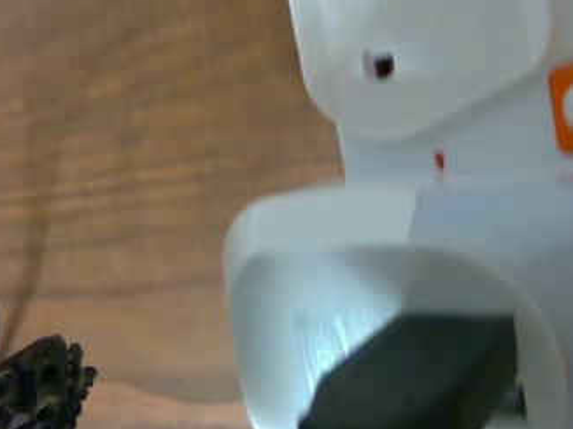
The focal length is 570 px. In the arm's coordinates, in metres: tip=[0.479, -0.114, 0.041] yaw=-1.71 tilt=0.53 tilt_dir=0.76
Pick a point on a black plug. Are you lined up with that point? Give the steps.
Black plug: at (405, 400)
Spot straight below the gripper: (338, 367)
Gap right in the picture ≈ 0.022 m
Gap up in the picture ≈ 0.016 m, after correcting for the viewing angle (in raw pixels, the point is below the landing spot)
Picture right, in the arm's axes = (cos(yaw), sin(yaw)) = (cos(-1.71), sin(-1.71)) = (-0.139, -0.990)
Picture up, in the arm's axes = (-sin(yaw), cos(yaw)) = (0.990, -0.139)
Move = gap right × picture right + gap up × picture up = 0.022 × (-0.139, -0.990) + 0.016 × (0.990, -0.139) = (0.013, -0.024) m
Goal = tip + move = (0.479, -0.114) + (0.013, -0.024) = (0.492, -0.138) m
Length of the move = √(0.013² + (-0.024)²) = 0.027 m
Lined up (within 0.02 m)? 0.027 ≥ 0.02, so no
